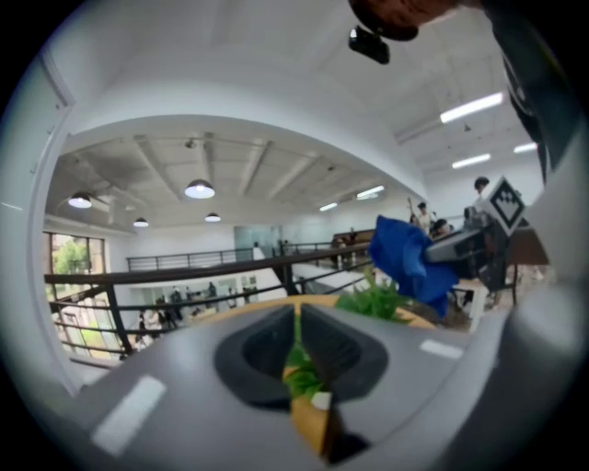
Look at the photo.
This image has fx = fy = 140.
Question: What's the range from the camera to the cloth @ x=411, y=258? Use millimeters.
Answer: 166 mm

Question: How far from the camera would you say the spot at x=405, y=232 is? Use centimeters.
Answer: 18.3 cm

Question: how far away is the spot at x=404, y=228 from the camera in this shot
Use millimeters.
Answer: 188 mm

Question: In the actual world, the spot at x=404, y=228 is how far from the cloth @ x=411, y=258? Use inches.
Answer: 2.0 in

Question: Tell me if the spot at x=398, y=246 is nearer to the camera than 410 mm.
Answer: yes

